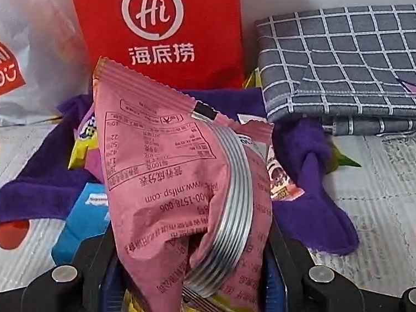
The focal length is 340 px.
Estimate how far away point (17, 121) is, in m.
0.540
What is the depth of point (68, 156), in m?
0.429
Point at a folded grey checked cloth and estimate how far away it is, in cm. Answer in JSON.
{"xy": [368, 67], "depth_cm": 43.1}
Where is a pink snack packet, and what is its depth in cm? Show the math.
Location: (175, 188)
Edge pixels: (109, 208), (271, 207)
Apparent size = √((271 − 109)² + (208 − 207)²) = 162 px
True size ≈ 4.5 cm
Distance from the camera = focal length × true size / apparent size = 340 × 4.5 / 162 = 9.4 cm
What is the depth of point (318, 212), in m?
0.276
